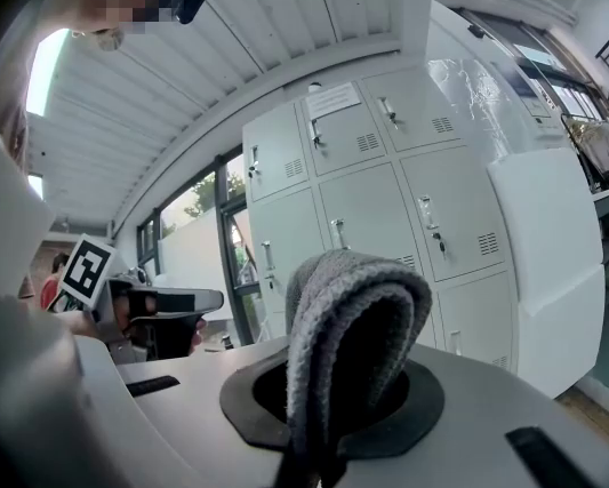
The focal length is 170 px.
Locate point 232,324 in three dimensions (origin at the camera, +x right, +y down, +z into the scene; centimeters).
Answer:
(-75.7, 80.8, 165.9)

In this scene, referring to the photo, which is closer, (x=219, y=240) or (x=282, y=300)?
(x=282, y=300)

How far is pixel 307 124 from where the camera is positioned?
636 millimetres

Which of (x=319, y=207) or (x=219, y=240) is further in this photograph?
(x=219, y=240)

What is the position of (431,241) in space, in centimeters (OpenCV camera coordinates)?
(37.4, -0.8, 42.8)

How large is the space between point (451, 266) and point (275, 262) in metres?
0.594

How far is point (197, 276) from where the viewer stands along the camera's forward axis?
6.680 feet

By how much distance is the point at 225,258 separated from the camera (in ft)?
5.506

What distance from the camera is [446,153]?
0.414m

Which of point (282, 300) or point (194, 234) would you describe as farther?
point (194, 234)

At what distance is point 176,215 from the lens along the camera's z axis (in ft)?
7.912

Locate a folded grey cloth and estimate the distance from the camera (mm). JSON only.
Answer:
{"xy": [351, 297], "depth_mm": 42}

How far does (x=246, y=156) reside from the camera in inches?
29.86

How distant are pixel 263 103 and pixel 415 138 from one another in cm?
157.9

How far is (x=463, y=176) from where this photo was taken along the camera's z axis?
388 millimetres

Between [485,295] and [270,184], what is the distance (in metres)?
0.859

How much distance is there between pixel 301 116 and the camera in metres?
0.654

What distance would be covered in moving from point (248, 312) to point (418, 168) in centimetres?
177.0
